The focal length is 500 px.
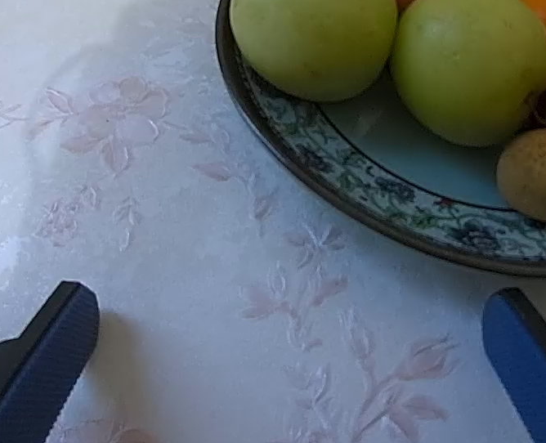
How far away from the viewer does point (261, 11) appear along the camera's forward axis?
0.386ft

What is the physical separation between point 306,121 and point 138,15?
92 millimetres

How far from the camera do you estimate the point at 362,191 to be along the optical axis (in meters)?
0.123

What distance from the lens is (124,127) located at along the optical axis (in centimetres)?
15.1

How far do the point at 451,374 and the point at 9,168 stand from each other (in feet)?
0.456

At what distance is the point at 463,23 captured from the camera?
0.107 m

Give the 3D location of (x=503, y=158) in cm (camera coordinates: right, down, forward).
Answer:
(5.8, -1.5, 11.7)

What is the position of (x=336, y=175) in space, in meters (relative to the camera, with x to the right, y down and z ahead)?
(0.016, -0.011, 0.125)

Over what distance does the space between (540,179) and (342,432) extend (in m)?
0.075

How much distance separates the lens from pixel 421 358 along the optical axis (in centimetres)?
11.2

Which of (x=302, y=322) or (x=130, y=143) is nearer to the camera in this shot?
(x=302, y=322)

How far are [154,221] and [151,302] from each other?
0.023m

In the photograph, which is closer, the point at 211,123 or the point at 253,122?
the point at 253,122

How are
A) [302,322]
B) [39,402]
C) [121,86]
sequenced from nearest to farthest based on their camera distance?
[39,402], [302,322], [121,86]

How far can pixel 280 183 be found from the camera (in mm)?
139

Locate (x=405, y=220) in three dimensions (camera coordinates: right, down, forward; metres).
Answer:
(0.031, 0.000, 0.118)

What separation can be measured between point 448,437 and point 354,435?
21mm

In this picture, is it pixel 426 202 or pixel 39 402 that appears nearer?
pixel 39 402

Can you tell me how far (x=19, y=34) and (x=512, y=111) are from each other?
0.186 m

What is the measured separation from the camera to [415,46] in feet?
0.377

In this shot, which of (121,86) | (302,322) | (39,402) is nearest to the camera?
(39,402)

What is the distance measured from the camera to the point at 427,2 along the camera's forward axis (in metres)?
0.115

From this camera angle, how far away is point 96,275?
0.411 ft
